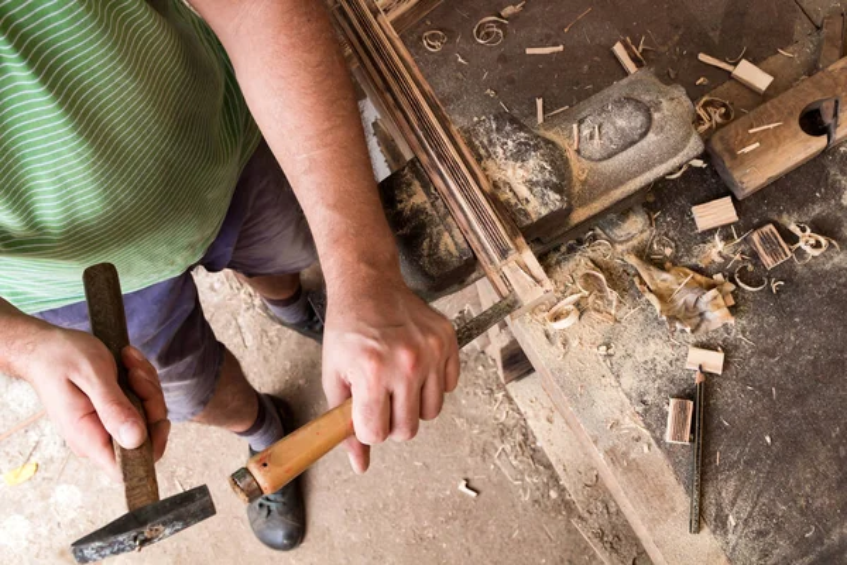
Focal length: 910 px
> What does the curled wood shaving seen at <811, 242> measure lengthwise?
About 5.6 cm
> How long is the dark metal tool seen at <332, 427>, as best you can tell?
About 27.2 cm
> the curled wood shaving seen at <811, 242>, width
About 3.3 cm
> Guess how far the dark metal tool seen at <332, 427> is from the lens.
About 72.8 cm
